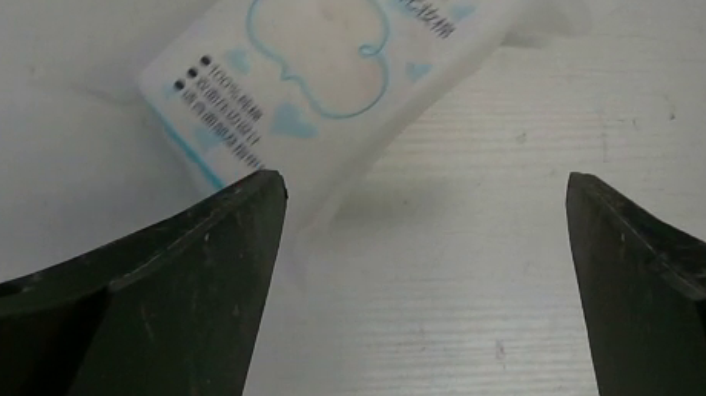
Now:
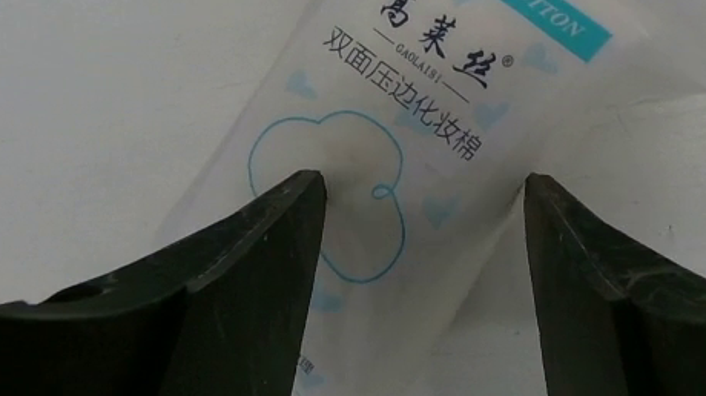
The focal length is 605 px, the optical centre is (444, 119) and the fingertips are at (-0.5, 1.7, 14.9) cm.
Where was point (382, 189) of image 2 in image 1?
[369, 49]
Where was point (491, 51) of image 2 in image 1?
out of view
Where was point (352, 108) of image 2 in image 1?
out of view
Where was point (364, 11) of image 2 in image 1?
out of view
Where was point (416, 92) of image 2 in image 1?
out of view
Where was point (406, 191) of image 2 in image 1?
[391, 53]
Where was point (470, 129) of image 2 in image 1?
[446, 18]
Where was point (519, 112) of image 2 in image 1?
[482, 14]
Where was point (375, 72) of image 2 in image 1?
out of view
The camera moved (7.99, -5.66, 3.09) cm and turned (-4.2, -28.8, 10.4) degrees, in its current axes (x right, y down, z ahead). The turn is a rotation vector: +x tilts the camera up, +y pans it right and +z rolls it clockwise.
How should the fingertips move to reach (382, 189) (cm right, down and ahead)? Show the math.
Same point in image 1: (369, 49)
Lens distortion: small
Corrected for the turn = (369, 49) rotated by (4.2, 28.8, -10.4) degrees = (667, -17)
Disparity in x = 667 - 382 = 285 px
Pixels from centre = 667 - 444 = 223 px
Depth = (focal length * move right - pixels from centre * move ahead) / disparity = (605 * 7.99 - 223 * 3.09) / 285 = (4833.95 - 689.07) / 285 = 4144.88 / 285 = 14.5 cm
Right of the camera = (x - centre x) * depth / focal length = (382 - 444) * 14.5 / 605 = -1.5 cm
Down from the camera = (y - centre y) * depth / focal length = (189 - 119) * 14.5 / 605 = 1.7 cm
Offset = (right, down, depth) - fingertips = (-1.5, 1.7, 14.5) - (-0.5, 1.7, 14.9) = (-1.0, 0.0, -0.4) cm
Is that point where the fingertips would close? yes
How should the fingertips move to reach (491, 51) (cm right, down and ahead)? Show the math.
Same point in image 1: out of view, so can't triangulate
Estimated depth ≈ 13.8 cm
Right of the camera = (x - centre x) * depth / focal length = (491 - 444) * 13.8 / 605 = 1.1 cm
Down from the camera = (y - centre y) * depth / focal length = (51 - 119) * 13.8 / 605 = -1.6 cm
Offset = (right, down, depth) - fingertips = (1.1, -1.6, 13.8) - (-0.5, 1.7, 14.9) = (1.6, -3.3, -1.1) cm
Is that point where the fingertips would close? no
